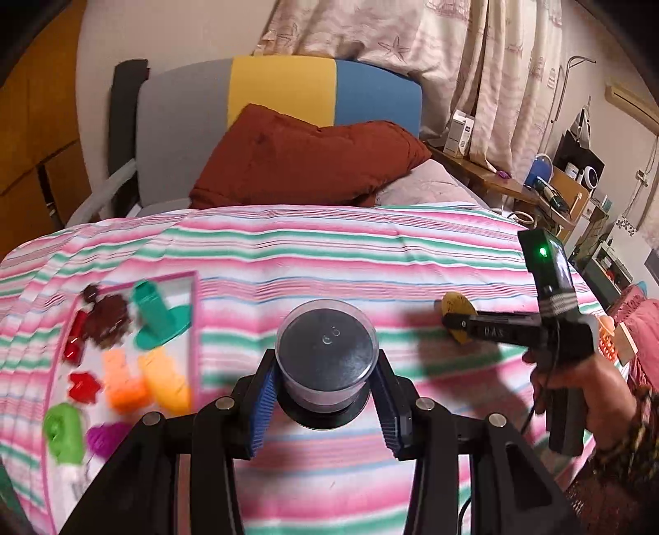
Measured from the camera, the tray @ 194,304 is 21.7 centimetres away.
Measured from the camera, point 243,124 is 44.4 centimetres away.
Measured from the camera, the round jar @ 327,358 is 9.4 centimetres away.
